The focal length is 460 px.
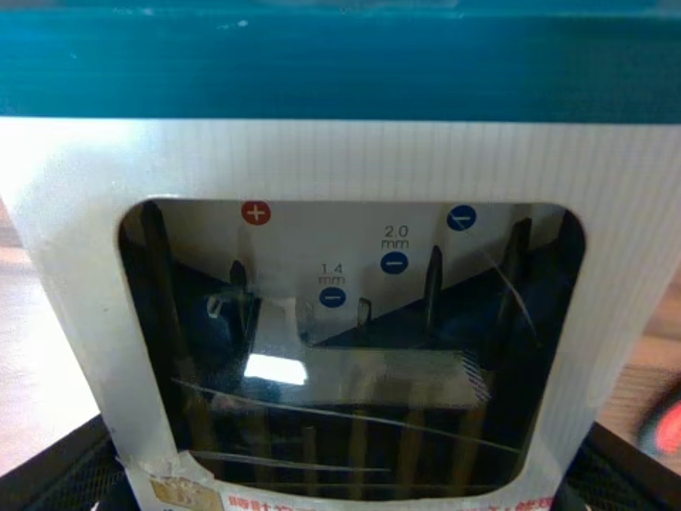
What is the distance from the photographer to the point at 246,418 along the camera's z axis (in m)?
0.072

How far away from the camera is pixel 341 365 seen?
76 millimetres

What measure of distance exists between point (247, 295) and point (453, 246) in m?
0.033

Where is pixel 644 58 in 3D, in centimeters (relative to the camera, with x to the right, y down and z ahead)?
(2.7, -1.8, 4.1)

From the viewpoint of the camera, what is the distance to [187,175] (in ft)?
0.160

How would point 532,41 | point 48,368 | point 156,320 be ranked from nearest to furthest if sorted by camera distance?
point 532,41
point 156,320
point 48,368

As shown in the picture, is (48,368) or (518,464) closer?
(518,464)

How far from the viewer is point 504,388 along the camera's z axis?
6.9cm

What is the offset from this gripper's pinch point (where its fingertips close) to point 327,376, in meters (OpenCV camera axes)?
(-0.001, -0.015, -0.020)

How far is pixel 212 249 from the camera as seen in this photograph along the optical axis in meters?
0.070

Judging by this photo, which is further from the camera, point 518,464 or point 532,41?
point 518,464

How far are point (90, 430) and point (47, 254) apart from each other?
0.111 feet

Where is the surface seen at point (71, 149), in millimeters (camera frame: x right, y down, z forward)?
(-28, -11, 48)

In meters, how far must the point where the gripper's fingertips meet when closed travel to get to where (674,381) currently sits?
0.203

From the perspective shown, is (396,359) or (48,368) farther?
(48,368)

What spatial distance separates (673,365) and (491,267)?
20.2cm

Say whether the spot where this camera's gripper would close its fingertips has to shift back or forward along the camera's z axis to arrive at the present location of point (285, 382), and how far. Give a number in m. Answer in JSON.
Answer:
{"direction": "back", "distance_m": 0.021}

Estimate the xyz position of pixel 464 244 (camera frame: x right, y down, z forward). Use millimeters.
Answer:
(19, -2, 69)

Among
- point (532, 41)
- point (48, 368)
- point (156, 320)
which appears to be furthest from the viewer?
point (48, 368)

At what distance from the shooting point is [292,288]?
7.4 centimetres

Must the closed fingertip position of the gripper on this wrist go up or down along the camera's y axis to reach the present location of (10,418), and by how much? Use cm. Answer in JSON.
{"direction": "down", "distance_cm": 4.5}

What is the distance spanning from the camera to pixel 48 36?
4.2 centimetres

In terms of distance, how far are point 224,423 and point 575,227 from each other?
0.187 feet

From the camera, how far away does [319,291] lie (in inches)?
2.93

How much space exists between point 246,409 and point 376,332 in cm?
2.4

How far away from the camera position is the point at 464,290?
0.236ft
